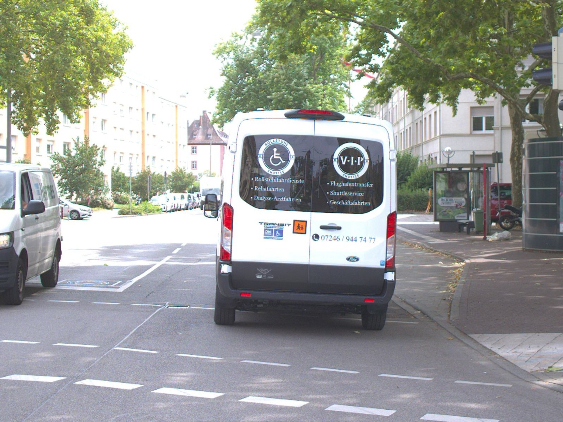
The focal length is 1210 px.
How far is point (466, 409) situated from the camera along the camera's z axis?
9.01 meters

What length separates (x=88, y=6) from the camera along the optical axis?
5310cm

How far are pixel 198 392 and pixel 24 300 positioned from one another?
751cm

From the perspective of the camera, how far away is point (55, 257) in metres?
18.3

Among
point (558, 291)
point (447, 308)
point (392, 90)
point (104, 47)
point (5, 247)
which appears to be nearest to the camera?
point (5, 247)

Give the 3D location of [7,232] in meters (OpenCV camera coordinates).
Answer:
(-3.63, 0.28, 15.92)

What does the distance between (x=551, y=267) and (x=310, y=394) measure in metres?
16.1

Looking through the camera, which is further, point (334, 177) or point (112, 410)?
point (334, 177)

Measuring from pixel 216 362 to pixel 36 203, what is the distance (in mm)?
7063

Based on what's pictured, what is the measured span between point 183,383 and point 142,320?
4663 millimetres

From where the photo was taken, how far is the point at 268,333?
530 inches

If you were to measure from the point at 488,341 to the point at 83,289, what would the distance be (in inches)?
305

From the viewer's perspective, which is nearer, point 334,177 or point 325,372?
point 325,372

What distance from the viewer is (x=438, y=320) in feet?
51.6

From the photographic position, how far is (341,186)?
41.6 feet

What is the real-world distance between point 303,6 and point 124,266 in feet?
39.8

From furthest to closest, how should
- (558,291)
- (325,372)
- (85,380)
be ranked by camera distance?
1. (558,291)
2. (325,372)
3. (85,380)

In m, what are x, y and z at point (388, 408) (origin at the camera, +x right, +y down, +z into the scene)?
(0.79, 1.46, 8.98)

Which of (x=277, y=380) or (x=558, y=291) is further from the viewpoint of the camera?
(x=558, y=291)

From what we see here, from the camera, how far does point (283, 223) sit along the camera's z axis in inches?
500

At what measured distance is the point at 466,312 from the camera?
16.0 meters

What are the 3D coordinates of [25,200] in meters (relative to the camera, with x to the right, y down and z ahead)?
(-3.76, -0.15, 17.60)

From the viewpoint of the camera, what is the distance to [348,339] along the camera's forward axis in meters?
13.4
